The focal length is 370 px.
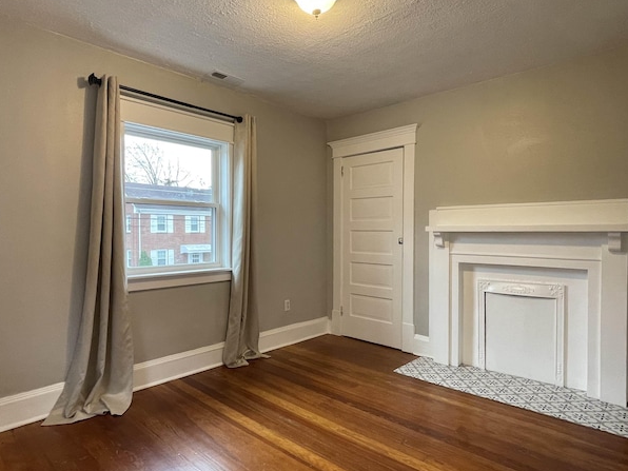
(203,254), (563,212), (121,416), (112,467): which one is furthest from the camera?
(203,254)

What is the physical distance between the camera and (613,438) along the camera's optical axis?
201cm

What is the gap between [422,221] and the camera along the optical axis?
3.45 meters

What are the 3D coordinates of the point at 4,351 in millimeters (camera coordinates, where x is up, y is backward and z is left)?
(-675, -2156, 1797)

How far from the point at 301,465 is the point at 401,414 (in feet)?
2.62

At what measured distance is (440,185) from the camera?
334cm

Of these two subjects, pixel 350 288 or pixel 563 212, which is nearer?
pixel 563 212

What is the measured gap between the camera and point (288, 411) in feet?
7.70

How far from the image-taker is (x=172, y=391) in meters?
2.66

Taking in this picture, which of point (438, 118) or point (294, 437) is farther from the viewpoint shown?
point (438, 118)

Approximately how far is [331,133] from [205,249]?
1.91 m

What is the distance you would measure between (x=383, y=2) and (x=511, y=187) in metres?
1.73

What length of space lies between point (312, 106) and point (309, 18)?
4.97 feet

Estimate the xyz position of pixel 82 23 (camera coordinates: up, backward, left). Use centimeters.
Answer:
(125, -222, 137)

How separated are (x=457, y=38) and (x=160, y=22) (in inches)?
72.0

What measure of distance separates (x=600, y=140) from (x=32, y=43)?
3.69 meters

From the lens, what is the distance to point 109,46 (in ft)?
8.22

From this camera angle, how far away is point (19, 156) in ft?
7.24

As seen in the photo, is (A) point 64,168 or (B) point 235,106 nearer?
(A) point 64,168

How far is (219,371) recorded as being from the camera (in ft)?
9.97

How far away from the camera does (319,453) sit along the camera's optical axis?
189cm

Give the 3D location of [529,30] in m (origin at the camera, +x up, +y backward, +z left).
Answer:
(1.25, -2.30, -1.31)

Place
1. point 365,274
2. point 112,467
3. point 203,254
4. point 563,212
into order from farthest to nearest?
point 365,274
point 203,254
point 563,212
point 112,467
